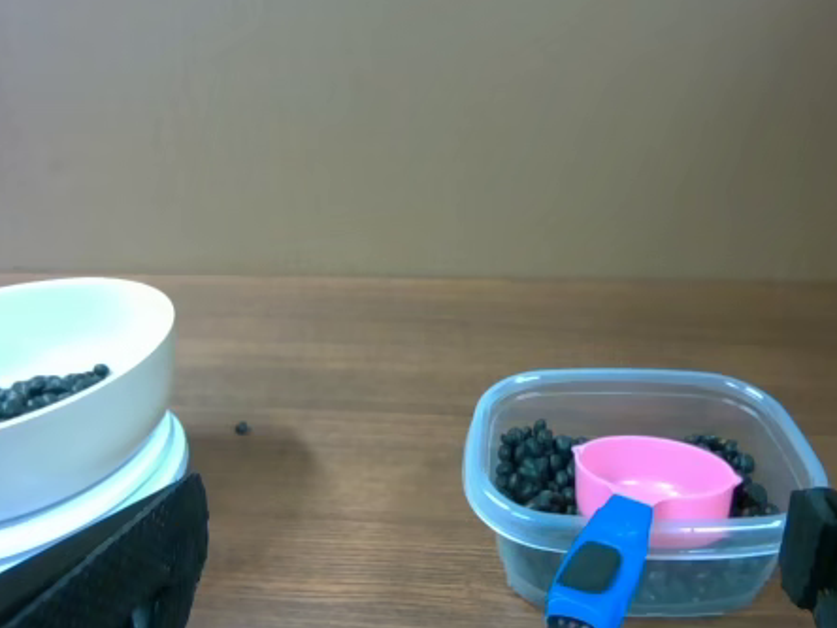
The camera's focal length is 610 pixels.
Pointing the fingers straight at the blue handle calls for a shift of 1.1 inches right and 3.5 inches down.
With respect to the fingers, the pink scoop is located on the right.
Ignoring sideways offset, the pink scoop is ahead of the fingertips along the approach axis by 6.8 inches.
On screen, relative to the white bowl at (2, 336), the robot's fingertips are lower.
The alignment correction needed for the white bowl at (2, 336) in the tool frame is 12.2 inches left and 4.3 inches down.
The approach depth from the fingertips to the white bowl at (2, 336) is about 9.9 inches.
